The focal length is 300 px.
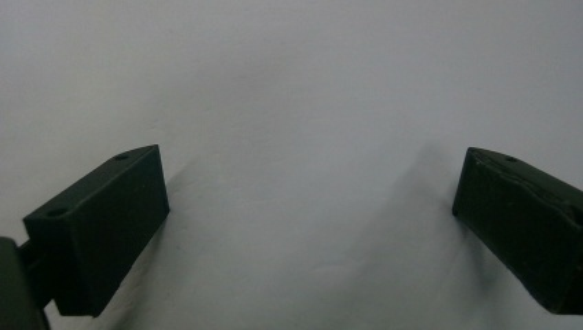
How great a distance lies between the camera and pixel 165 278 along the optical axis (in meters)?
0.088

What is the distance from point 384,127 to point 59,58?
132 mm

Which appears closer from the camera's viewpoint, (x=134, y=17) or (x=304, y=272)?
(x=304, y=272)

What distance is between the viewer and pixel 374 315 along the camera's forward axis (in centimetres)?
8.6

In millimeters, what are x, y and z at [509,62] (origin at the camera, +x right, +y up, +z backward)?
(93, 44, -126)

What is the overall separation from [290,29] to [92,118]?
0.285ft

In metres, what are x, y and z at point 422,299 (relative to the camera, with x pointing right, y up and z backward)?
(0.039, -0.040, -0.088)

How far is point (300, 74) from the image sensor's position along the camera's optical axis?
0.120 meters

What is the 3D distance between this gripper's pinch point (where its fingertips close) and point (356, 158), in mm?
19

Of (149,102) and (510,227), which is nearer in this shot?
(510,227)

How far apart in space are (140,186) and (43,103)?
0.072 metres

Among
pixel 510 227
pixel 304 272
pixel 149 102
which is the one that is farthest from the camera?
pixel 149 102

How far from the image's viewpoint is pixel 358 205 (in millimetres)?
99

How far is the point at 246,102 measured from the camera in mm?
114

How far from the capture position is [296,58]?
124mm

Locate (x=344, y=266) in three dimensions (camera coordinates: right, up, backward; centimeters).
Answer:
(1.6, -3.1, -9.1)

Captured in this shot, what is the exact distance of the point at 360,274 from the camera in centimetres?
9.0

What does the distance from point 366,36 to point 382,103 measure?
35mm

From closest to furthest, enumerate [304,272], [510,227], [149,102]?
[510,227], [304,272], [149,102]

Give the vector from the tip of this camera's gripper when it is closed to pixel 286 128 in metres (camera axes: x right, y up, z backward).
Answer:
(-0.007, 0.009, -0.002)

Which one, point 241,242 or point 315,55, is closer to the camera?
point 241,242

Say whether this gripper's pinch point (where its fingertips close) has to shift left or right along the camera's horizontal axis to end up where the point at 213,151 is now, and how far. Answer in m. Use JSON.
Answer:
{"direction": "left", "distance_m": 0.032}

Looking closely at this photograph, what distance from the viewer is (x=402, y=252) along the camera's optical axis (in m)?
0.093

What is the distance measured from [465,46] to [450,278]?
0.098m

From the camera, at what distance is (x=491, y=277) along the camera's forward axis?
0.298 ft

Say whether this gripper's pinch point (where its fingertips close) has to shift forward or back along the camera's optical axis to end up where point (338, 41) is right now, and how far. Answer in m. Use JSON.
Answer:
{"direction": "forward", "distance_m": 0.020}
